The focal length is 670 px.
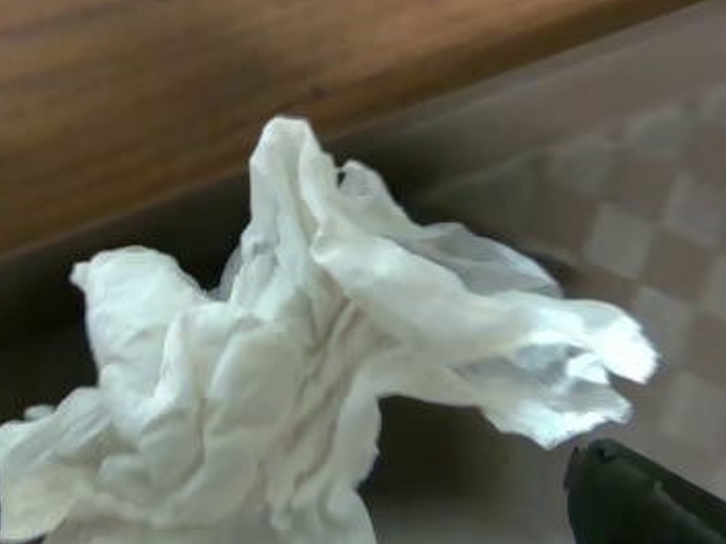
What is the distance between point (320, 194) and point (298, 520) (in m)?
0.050

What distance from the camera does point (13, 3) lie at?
13.5 centimetres

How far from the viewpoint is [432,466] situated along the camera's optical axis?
5.32 inches

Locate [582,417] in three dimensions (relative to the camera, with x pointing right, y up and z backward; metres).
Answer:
(0.038, -0.025, -0.123)

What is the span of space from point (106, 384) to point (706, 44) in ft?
0.468

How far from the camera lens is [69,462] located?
0.314ft

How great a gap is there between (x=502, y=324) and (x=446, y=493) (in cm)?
4.1

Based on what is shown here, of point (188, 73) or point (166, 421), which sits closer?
point (166, 421)

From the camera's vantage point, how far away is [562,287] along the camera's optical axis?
0.143m

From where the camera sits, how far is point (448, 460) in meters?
0.136

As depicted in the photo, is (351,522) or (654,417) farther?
(654,417)

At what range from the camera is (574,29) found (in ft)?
0.495

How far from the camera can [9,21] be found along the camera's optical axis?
134 millimetres

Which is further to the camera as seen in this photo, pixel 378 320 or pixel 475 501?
pixel 475 501

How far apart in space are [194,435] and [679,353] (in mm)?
101

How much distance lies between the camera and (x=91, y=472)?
0.316 ft

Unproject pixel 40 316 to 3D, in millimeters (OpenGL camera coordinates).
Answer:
(-64, -9, -126)

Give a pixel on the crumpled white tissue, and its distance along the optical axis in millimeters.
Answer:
(275, 406), 100 millimeters
